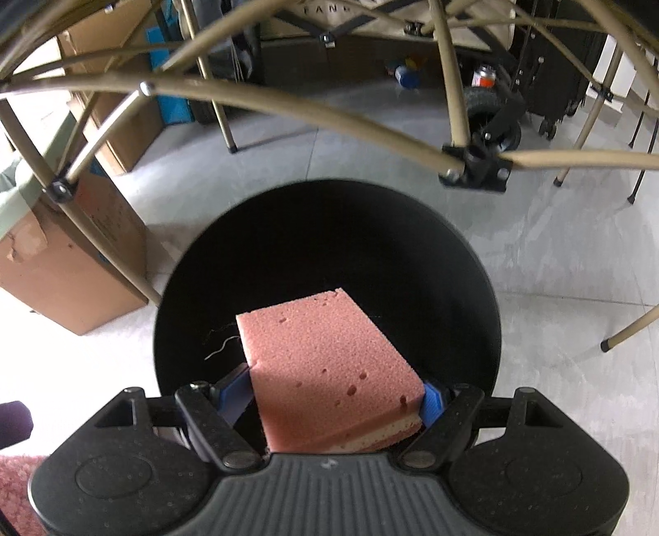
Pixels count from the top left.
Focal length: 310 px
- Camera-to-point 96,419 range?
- 6.1 cm
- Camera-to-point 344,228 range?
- 25.9 cm
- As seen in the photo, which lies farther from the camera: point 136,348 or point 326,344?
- point 136,348
